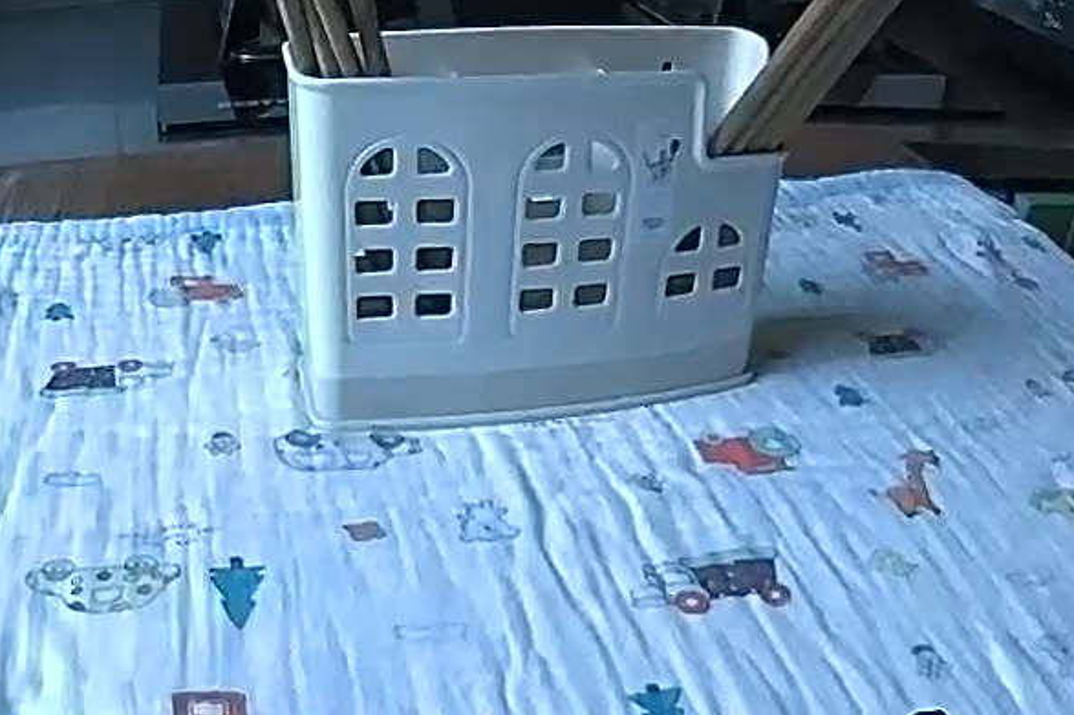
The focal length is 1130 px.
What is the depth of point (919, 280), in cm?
58.0
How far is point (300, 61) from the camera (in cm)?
37.3
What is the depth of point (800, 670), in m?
0.34
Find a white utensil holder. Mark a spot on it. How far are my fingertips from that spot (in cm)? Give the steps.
Where the fingertips would meet: pixel (417, 699), depth ≈ 13.1 cm
White utensil holder: pixel (522, 233), depth ≈ 41.4 cm
Ahead = object depth − fingertip depth = 41.4 − 13.1 = 28.3 cm
Right of the fingertips ≈ 3.8 cm
Down from the fingertips ≈ -9.8 cm
Total distance = √(ahead² + right² + down²) = √(28.3² + 3.8² + (-9.8)²) = 30.2 cm
